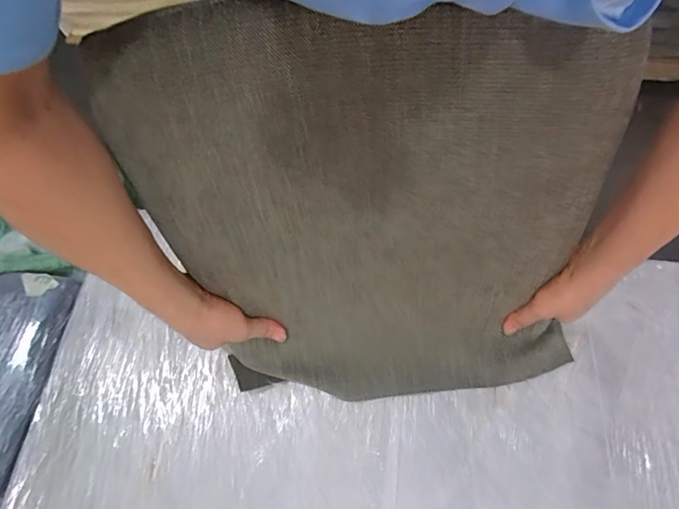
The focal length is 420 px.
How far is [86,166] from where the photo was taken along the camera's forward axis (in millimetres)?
338

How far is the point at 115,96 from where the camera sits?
0.33 m

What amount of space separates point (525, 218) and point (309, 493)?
0.41m

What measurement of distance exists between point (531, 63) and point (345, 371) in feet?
1.29

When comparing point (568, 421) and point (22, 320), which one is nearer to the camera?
point (568, 421)

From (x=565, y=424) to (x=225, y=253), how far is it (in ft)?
1.51

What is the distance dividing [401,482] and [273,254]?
319 millimetres

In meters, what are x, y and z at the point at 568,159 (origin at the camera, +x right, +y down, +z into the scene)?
(0.202, -0.082, 0.363)

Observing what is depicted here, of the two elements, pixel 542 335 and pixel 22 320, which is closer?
pixel 542 335

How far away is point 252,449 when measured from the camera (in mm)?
533

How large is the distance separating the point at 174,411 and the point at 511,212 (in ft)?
1.57

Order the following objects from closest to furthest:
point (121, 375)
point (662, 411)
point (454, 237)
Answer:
1. point (454, 237)
2. point (662, 411)
3. point (121, 375)

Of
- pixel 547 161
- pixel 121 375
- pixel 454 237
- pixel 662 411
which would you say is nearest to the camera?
pixel 547 161

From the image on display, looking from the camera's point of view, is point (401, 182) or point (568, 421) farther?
point (568, 421)

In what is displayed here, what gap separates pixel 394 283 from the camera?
1.542 ft

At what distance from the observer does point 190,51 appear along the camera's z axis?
0.32 m

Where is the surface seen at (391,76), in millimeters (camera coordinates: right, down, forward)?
(41, -131, 324)

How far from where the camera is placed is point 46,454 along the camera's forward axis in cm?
55.8

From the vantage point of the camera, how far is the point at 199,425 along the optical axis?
54.7 centimetres

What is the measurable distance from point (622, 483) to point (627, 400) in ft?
0.33

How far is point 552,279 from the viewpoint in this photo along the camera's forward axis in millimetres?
466

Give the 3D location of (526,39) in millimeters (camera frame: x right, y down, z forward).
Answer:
(135, -152, 306)

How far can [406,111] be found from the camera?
1.115ft
